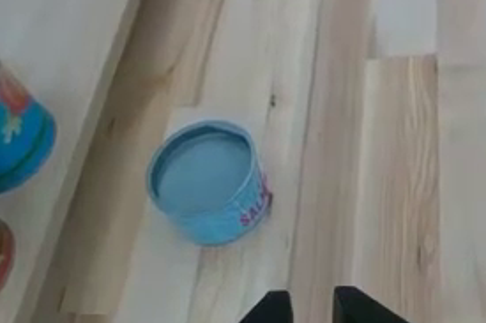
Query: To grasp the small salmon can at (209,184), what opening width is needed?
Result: 6.3 centimeters
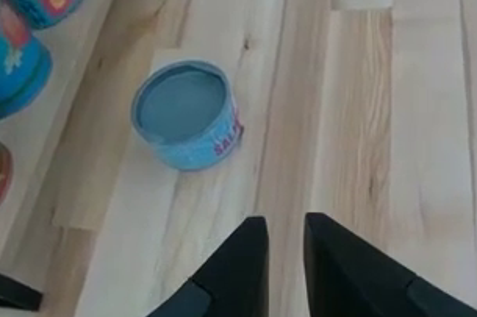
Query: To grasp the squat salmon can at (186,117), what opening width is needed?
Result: 6.3 centimeters
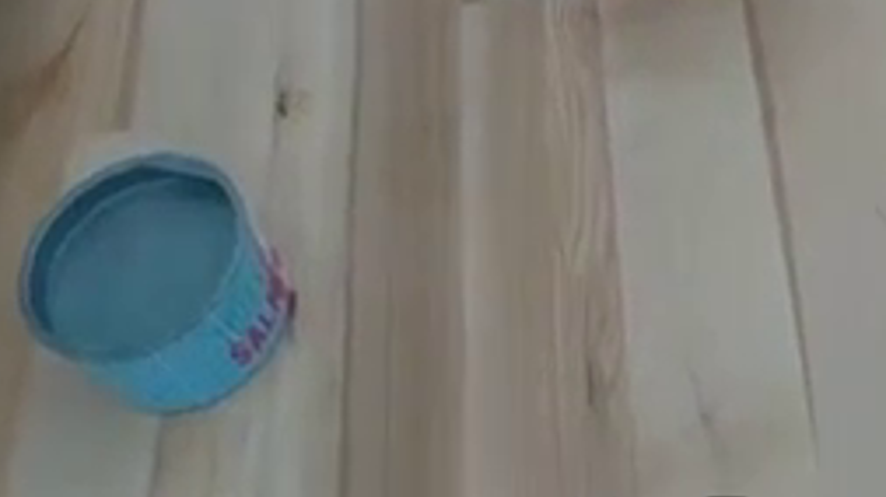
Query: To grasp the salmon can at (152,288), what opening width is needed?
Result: 7.4 centimeters
